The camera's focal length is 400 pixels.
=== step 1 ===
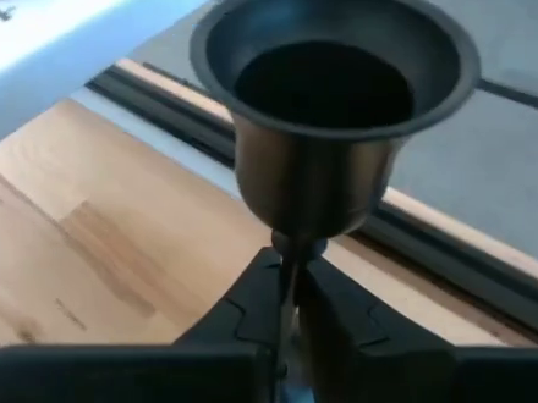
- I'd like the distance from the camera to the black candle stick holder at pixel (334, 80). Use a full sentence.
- The depth of the black candle stick holder at pixel (334, 80) is 92 mm.
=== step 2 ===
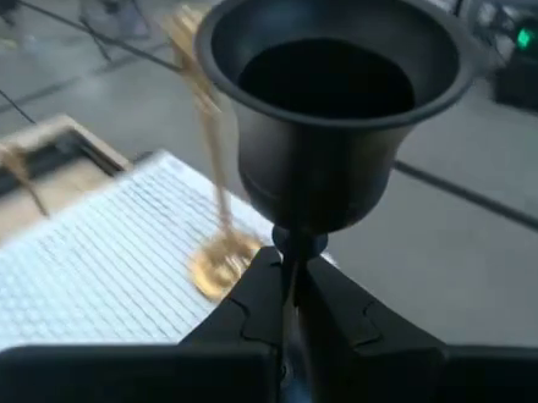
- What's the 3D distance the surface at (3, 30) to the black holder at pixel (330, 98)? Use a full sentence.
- The 3D distance between the surface at (3, 30) and the black holder at pixel (330, 98) comes to 4211 mm.
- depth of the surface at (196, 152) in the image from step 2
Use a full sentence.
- Seen from the camera, the surface at (196, 152) in the image from step 2 lies at a depth of 2072 mm.
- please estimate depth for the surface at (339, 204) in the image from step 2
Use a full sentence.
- The range from the camera to the surface at (339, 204) in the image from step 2 is 77 mm.
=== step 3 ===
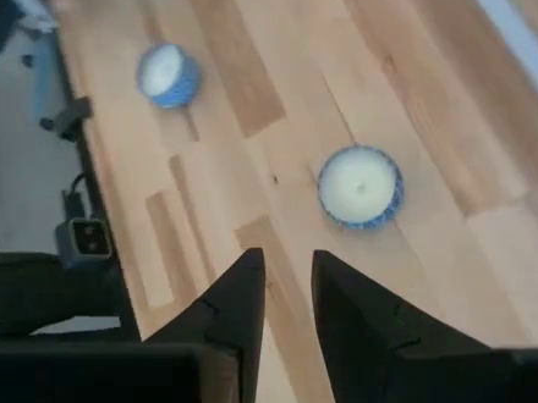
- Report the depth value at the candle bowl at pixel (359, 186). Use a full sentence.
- The candle bowl at pixel (359, 186) lies at roughly 294 mm from the camera.
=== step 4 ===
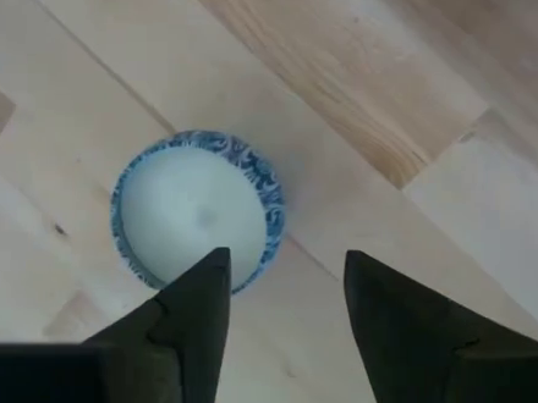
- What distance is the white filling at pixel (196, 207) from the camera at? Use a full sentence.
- The distance from the camera to the white filling at pixel (196, 207) is 140 mm.
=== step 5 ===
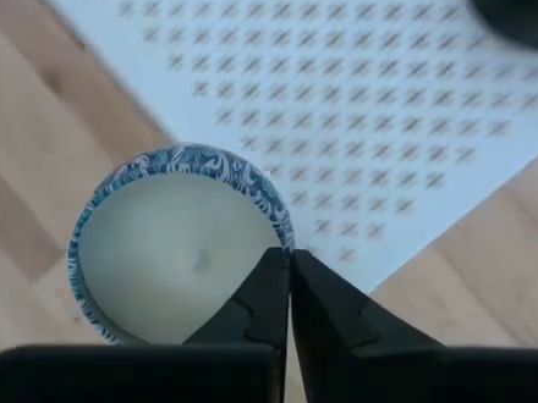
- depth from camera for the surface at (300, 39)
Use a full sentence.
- Looking through the camera, the surface at (300, 39) is about 165 mm away.
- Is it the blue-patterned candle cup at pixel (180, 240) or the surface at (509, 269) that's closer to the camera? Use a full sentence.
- When the blue-patterned candle cup at pixel (180, 240) and the surface at (509, 269) are compared by distance to the camera, the closer is the blue-patterned candle cup at pixel (180, 240).
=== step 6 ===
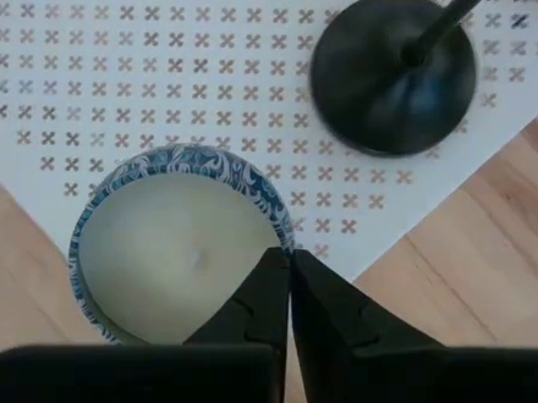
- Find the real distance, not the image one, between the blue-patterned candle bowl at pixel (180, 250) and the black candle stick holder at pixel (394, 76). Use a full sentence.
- From the blue-patterned candle bowl at pixel (180, 250) to the black candle stick holder at pixel (394, 76) it is 101 mm.
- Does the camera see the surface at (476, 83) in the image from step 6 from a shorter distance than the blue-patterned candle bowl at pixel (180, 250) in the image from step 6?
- No
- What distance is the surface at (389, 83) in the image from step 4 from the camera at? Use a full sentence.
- The surface at (389, 83) in the image from step 4 has a depth from the camera of 149 mm.
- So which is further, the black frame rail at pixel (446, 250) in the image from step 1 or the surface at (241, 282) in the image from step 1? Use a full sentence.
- Of the black frame rail at pixel (446, 250) in the image from step 1 and the surface at (241, 282) in the image from step 1, the camera is farther from the black frame rail at pixel (446, 250) in the image from step 1.
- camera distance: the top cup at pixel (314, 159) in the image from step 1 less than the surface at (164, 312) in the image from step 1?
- Yes
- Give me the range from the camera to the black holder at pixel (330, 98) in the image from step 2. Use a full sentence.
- Measured from the camera, the black holder at pixel (330, 98) in the image from step 2 is 93 mm away.
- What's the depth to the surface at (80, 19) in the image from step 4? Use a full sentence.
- Judging by eye, the surface at (80, 19) in the image from step 4 is 160 mm from the camera.
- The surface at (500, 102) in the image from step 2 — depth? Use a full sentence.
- From the lens, the surface at (500, 102) in the image from step 2 is about 2413 mm away.
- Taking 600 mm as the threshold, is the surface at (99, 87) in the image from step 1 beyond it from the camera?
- No
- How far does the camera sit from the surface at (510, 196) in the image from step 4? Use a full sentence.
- Seen from the camera, the surface at (510, 196) in the image from step 4 lies at a depth of 152 mm.
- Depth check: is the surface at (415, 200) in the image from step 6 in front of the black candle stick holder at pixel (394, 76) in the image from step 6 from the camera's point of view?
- No
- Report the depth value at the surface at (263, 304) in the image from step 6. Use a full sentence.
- The camera sees the surface at (263, 304) in the image from step 6 at a depth of 72 mm.
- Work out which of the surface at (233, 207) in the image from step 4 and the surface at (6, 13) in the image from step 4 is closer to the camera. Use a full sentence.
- In the comparison between the surface at (233, 207) in the image from step 4 and the surface at (6, 13) in the image from step 4, the closer to the camera is the surface at (233, 207) in the image from step 4.
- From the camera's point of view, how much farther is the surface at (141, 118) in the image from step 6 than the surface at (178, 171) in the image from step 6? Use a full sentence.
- Relative to the surface at (178, 171) in the image from step 6, the surface at (141, 118) in the image from step 6 is further back by 66 mm.
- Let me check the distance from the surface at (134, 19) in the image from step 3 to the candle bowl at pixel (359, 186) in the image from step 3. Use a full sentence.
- The surface at (134, 19) in the image from step 3 and the candle bowl at pixel (359, 186) in the image from step 3 sit about 337 mm from each other.
